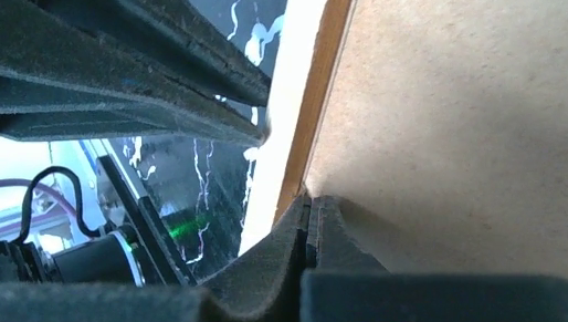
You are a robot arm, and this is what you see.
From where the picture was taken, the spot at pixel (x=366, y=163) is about 133 millimeters away.
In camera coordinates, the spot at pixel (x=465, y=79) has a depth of 99 millimeters.
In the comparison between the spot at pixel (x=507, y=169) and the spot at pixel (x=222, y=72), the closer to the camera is the spot at pixel (x=507, y=169).
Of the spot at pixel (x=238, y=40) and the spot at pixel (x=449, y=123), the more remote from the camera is the spot at pixel (x=238, y=40).
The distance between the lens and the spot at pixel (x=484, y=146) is 99 millimeters.
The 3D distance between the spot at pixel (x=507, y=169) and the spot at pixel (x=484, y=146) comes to 7 millimeters.
